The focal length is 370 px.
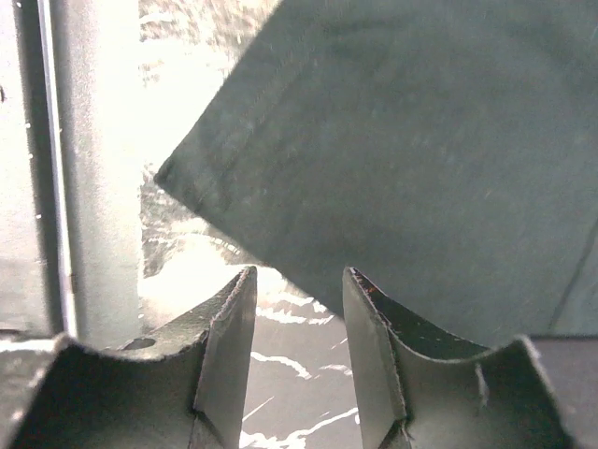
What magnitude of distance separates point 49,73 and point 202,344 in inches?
5.46

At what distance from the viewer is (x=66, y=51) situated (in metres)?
0.145

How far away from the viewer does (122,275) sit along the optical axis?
175 millimetres

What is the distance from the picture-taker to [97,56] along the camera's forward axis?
0.480 feet

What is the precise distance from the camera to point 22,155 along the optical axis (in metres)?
0.155

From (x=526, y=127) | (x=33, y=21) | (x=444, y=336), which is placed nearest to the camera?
(x=444, y=336)

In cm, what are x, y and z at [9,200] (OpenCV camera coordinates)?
(-12.9, -1.2, 15.9)

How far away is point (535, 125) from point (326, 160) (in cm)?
9.6

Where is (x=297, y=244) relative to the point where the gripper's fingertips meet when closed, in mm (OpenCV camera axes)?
(-1, -12, 26)

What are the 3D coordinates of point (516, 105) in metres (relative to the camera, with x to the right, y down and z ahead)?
(0.094, -0.054, 0.160)

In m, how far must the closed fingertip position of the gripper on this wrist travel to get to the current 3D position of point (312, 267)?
0.031

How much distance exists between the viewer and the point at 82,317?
0.590 ft

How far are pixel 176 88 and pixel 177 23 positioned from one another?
24mm

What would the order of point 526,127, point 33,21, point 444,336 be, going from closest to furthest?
1. point 444,336
2. point 33,21
3. point 526,127

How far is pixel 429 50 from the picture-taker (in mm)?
151

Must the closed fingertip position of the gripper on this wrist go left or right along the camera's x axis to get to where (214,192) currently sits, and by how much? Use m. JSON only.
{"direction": "left", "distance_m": 0.038}

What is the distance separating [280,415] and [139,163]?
0.504 feet

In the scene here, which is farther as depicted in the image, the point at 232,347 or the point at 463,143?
the point at 463,143

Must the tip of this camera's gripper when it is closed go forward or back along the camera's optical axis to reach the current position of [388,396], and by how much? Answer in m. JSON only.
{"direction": "back", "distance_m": 0.075}

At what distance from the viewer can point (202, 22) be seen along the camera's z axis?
5.70 inches

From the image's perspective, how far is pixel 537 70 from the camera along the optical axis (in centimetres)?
15.6

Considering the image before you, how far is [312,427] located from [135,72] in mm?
203

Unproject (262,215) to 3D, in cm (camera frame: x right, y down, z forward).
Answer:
(-1.9, -0.6, 17.0)

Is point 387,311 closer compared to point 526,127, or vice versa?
point 387,311

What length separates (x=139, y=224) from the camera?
0.167 metres

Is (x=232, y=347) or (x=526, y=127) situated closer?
(x=232, y=347)

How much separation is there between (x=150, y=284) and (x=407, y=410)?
0.147 m
